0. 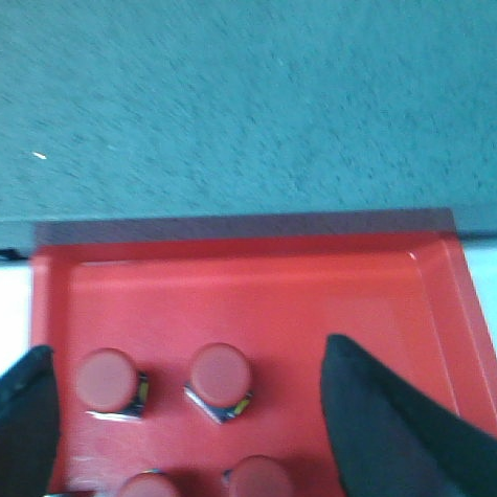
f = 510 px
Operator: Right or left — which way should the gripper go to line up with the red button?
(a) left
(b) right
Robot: (a)
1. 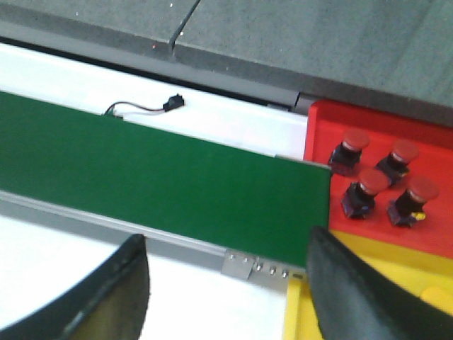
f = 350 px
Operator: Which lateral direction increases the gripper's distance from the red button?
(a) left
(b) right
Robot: (a)
